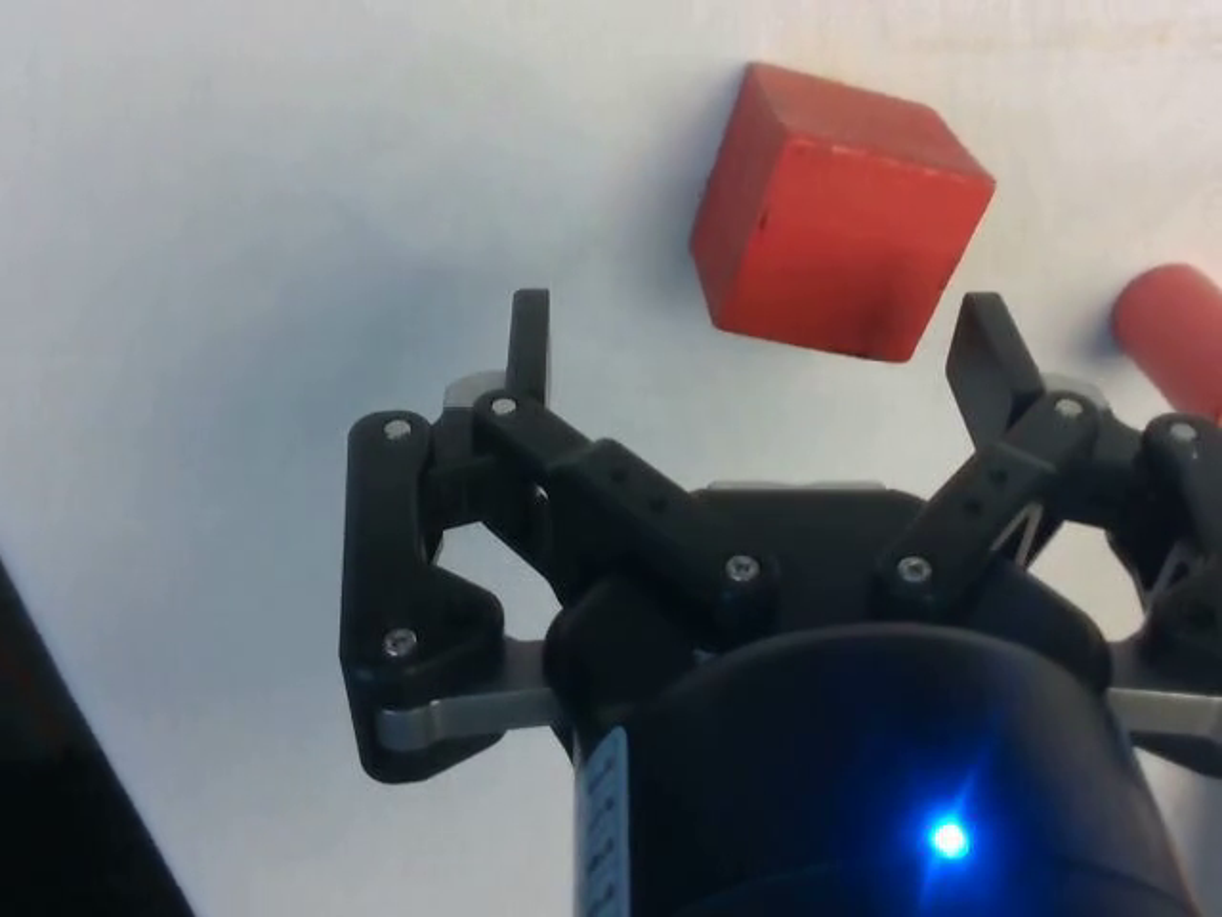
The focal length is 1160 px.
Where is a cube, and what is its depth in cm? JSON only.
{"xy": [841, 213], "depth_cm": 25.7}
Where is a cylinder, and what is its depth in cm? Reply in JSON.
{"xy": [1173, 331], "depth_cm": 31.1}
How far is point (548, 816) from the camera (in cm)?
45.4
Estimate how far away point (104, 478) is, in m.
0.346
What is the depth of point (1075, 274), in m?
0.328
